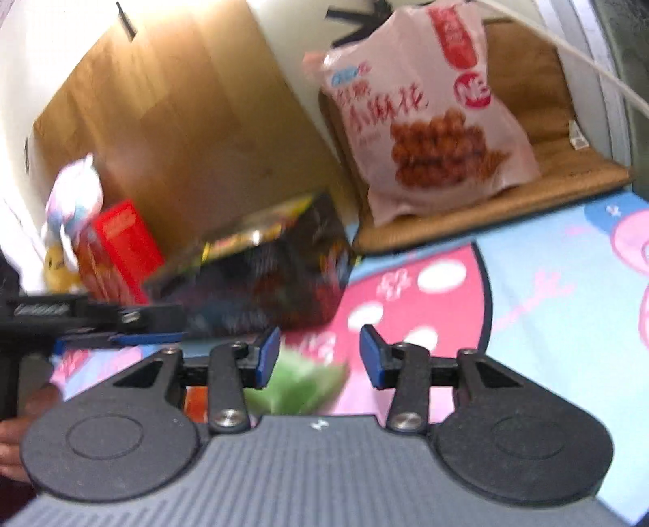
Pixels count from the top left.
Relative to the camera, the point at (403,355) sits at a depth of 93 mm.
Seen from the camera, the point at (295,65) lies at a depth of 353 mm.
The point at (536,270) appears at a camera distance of 172 mm.
